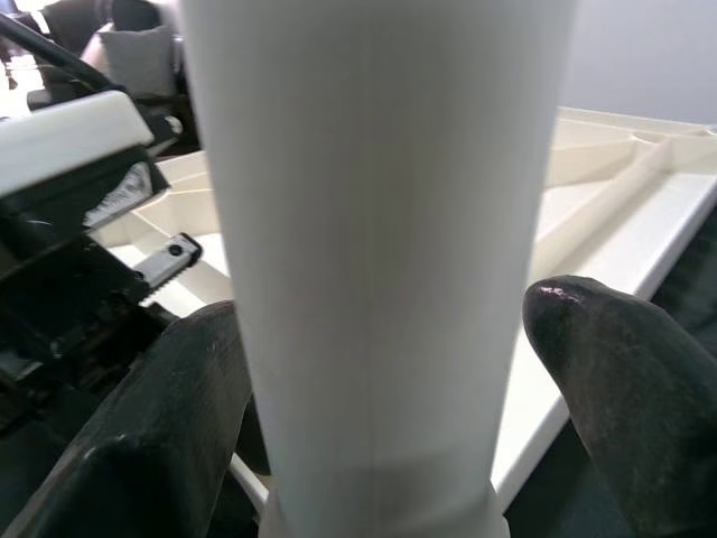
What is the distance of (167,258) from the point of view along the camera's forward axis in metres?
0.173

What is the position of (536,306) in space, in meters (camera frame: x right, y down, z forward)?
(0.036, 0.009, 0.092)

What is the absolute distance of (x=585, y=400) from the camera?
7.8 cm

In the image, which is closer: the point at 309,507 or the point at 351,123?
the point at 351,123

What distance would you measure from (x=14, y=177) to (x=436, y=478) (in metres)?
0.108

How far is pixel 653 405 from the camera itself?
63 millimetres

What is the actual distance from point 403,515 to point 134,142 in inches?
4.55

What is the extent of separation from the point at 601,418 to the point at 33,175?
0.127 m

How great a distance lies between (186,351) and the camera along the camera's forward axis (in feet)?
0.230

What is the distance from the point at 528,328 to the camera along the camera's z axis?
9.4 centimetres

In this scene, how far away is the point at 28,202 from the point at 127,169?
0.086 feet

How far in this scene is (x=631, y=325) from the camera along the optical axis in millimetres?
71

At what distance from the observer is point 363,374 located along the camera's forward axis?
0.062 m

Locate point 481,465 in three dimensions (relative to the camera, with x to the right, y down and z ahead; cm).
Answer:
(2.2, 3.6, 8.1)

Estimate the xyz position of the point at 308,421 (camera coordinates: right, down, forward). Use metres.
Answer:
(-0.007, 0.023, 0.066)

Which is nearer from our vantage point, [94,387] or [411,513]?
[411,513]

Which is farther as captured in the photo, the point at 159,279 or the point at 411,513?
the point at 159,279

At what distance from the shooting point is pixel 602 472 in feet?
0.244

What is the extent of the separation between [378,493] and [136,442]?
3.5 cm

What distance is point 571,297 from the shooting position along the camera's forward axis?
8.5 cm

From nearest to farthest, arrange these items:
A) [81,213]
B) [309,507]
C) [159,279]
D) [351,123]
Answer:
[351,123], [309,507], [81,213], [159,279]

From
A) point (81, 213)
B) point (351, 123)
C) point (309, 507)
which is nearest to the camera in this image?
point (351, 123)
